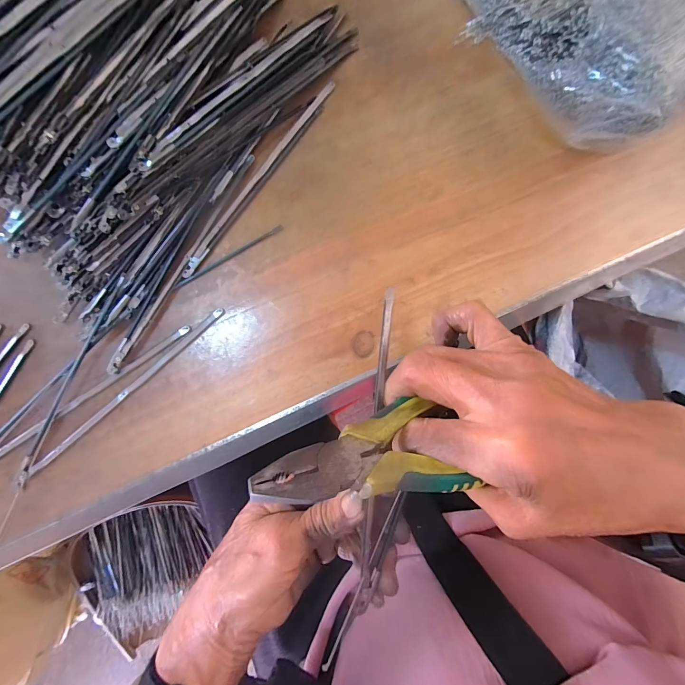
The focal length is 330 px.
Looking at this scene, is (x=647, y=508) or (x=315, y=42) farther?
(x=315, y=42)

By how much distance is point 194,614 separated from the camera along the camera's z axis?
188mm

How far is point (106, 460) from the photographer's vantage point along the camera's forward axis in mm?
243

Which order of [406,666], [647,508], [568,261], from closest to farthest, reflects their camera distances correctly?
[647,508], [406,666], [568,261]

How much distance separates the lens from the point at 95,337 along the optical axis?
0.235 meters

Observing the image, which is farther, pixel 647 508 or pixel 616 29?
pixel 616 29

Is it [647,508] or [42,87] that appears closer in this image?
[647,508]

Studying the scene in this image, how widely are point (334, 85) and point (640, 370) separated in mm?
731

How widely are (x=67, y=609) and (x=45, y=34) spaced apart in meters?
1.078

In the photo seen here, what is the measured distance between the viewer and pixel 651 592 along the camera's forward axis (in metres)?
0.238

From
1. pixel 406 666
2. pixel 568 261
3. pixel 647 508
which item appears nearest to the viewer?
pixel 647 508

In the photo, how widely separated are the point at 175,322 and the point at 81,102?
0.483 feet

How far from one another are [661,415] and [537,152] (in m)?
0.222

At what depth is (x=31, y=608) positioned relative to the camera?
24.86 inches

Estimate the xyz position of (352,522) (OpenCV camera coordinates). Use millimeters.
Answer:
(6, 105, 193)

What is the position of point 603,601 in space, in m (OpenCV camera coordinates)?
(0.177, 0.176, 0.225)

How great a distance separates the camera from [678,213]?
28.0 centimetres

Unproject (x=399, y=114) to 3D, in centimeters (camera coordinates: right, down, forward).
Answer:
(4.6, -18.6, 26.9)

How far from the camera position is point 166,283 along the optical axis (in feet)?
0.803

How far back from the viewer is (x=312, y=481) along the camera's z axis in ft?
0.448

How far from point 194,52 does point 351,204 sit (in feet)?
0.489

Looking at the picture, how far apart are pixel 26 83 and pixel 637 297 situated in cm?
63.6

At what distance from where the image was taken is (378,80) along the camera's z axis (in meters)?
0.270
